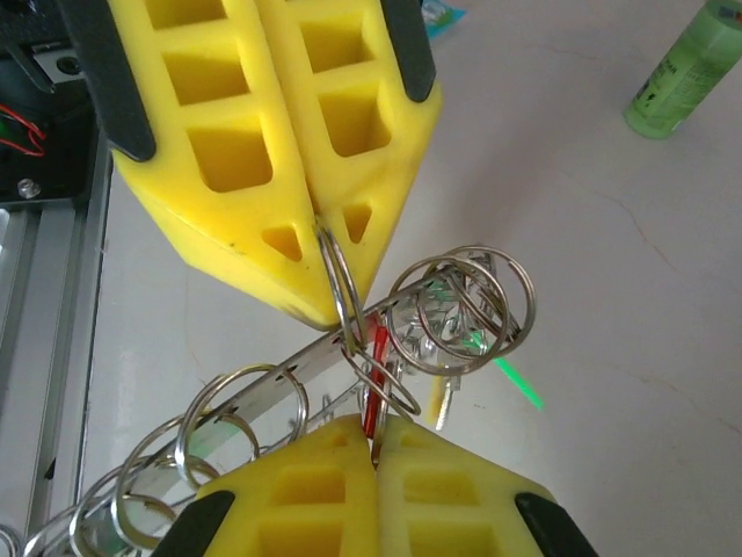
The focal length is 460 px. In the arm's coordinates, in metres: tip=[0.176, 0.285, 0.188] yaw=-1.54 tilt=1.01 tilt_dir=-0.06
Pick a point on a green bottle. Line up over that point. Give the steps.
Green bottle: at (707, 49)
Spot straight below the gripper: (327, 508)
Error right in the image ≈ 0.280 m
Error up in the image ≈ 0.326 m
Image right, in the arm's axes = (cos(yaw), sin(yaw)) = (cos(-1.54), sin(-1.54)) = (0.031, -1.000)
Image up, in the arm's axes = (-sin(yaw), cos(yaw)) = (1.000, 0.031)
Move = error right * image right + error up * image up = 0.280 * (0.031, -1.000) + 0.326 * (1.000, 0.031) = (0.335, -0.270) m
New position = tip + move = (0.176, 0.285) + (0.335, -0.270) = (0.511, 0.015) m
Length of the move = sqrt(0.335^2 + (-0.270)^2) = 0.430 m
Lined up before moving (within 0.02 m)? 0.430 >= 0.02, so no
